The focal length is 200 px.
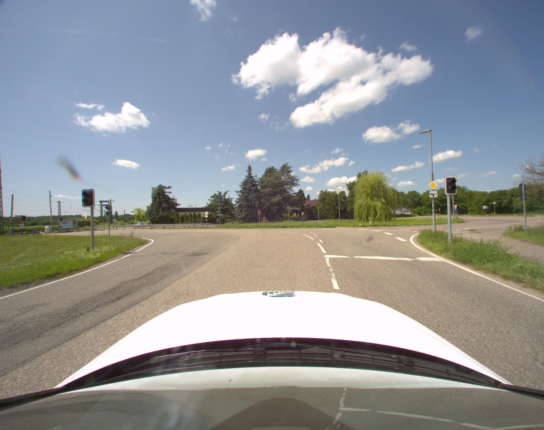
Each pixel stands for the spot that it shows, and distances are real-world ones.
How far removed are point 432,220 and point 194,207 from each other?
168ft

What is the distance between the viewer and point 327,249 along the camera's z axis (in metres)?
8.58

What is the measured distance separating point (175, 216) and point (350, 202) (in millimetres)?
52864

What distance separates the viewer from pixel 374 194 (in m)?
35.5

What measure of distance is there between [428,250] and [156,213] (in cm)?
5074

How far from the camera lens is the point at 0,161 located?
1040 inches

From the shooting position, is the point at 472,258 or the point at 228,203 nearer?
the point at 472,258

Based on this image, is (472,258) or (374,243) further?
(374,243)

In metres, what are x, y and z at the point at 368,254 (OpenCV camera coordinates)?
(3.39, 1.46, 7.43)

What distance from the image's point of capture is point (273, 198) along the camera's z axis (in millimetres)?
54899

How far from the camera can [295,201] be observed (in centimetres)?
5766

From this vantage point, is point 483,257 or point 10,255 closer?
point 483,257

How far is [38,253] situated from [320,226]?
2465 cm

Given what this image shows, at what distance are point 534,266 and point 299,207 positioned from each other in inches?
1987

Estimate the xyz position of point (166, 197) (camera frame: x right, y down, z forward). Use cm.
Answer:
(-2669, -391, 4962)

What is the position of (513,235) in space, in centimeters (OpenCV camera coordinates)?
(1298, 118, 1112)

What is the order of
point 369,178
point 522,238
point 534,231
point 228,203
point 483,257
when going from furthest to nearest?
1. point 228,203
2. point 369,178
3. point 534,231
4. point 522,238
5. point 483,257

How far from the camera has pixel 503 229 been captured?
48.2ft

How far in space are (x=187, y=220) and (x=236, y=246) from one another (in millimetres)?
40661

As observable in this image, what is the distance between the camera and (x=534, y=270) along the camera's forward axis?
4.51 meters

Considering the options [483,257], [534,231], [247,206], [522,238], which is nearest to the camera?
[483,257]

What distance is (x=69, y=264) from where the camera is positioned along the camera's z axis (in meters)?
6.97

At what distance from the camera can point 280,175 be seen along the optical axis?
59615 millimetres
